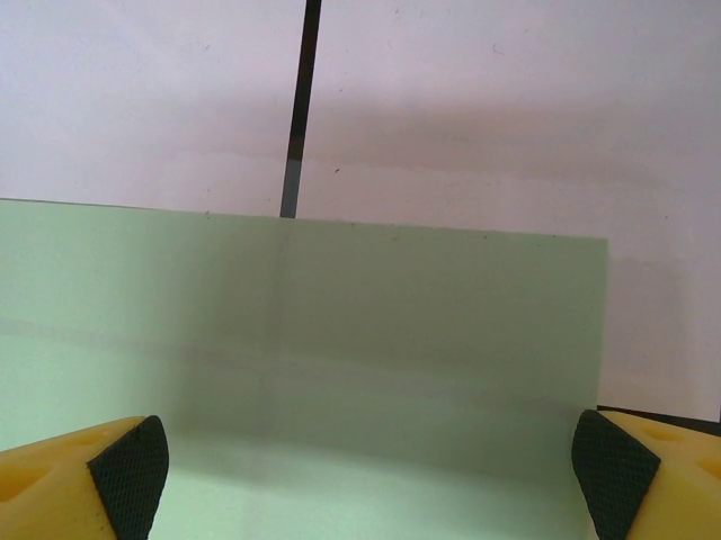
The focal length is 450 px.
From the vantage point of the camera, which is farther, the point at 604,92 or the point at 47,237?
the point at 47,237

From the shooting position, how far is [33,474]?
71 millimetres

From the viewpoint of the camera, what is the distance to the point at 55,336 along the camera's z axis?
4.64 inches

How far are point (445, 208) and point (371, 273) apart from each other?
0.076ft

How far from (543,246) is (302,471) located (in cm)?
7.7

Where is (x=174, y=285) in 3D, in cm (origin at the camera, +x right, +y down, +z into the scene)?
(-4.7, 0.3, 11.3)

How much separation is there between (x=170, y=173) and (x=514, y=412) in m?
0.102

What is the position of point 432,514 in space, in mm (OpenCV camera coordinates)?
(16, 55, 101)

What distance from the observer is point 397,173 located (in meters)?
0.105

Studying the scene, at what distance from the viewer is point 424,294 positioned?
103mm

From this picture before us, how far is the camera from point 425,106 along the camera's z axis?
0.105 metres

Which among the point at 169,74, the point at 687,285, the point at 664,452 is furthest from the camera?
the point at 169,74

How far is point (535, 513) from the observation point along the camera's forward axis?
0.097 metres

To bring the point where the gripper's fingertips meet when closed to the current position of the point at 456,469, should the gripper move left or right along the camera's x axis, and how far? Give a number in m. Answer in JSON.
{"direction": "right", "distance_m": 0.020}

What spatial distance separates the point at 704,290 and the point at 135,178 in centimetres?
13.8

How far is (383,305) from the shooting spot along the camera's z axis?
0.343ft

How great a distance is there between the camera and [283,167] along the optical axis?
0.110 metres

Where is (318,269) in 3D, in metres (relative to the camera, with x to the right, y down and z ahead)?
(-0.010, -0.001, 0.107)

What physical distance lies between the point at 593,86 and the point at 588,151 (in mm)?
15

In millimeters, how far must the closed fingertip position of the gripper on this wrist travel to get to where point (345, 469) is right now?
17

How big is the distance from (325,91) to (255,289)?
2.04 inches

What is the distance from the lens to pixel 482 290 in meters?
0.101

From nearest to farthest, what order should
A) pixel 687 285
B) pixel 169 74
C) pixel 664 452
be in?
pixel 664 452, pixel 687 285, pixel 169 74

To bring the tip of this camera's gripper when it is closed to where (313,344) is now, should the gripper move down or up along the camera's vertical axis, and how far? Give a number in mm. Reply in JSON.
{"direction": "up", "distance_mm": 18}

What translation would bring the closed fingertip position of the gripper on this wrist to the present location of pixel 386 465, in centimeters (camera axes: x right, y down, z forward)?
(0.4, 1.0, 1.0)

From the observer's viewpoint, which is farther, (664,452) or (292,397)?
(292,397)

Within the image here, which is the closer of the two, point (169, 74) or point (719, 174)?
point (719, 174)
